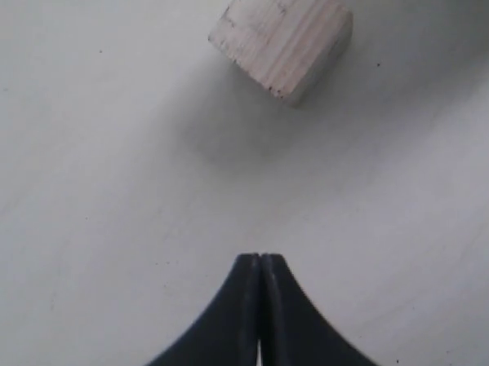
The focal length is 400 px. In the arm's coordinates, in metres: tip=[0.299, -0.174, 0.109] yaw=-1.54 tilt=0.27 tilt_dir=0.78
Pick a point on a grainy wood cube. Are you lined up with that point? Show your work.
Grainy wood cube: pixel (282, 41)
Going straight down, the gripper lands at: (301, 196)
Error right in the picture ≈ -0.007 m
Error up in the picture ≈ 0.083 m
Picture right, in the arm's axes = (cos(yaw), sin(yaw)) = (cos(-1.54), sin(-1.54)) = (0.031, -1.000)
Picture up, in the arm's axes = (-sin(yaw), cos(yaw)) = (1.000, 0.031)
Move = error right · picture right + error up · picture up = -0.007 · (0.031, -1.000) + 0.083 · (1.000, 0.031) = (0.083, 0.010) m
Target = tip + move = (0.299, -0.174) + (0.083, 0.010) = (0.382, -0.164) m
Length of the move = √(0.083² + 0.010²) = 0.084 m
Lined up (within 0.02 m)? 0.084 ≥ 0.02, so no
